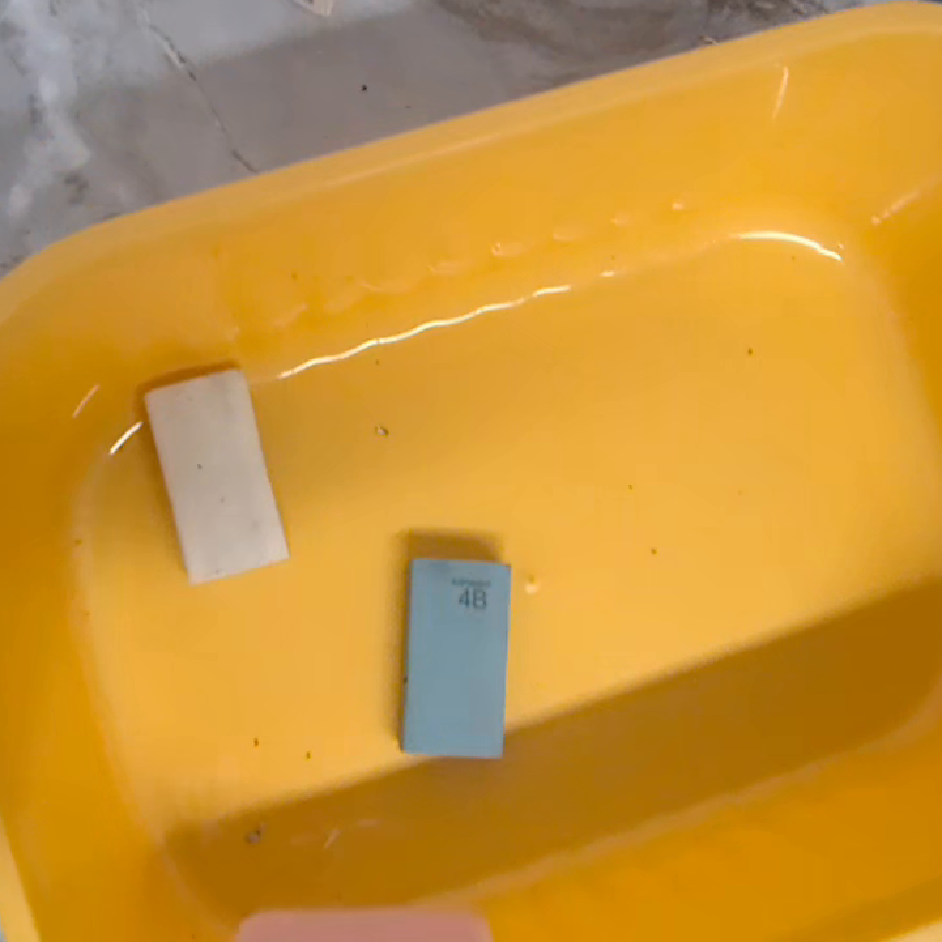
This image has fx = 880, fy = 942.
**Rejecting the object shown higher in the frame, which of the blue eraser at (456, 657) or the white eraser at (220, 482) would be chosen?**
the blue eraser

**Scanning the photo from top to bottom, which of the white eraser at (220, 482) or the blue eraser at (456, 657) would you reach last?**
the blue eraser

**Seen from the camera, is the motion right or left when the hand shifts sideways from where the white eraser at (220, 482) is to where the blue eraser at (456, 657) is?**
right

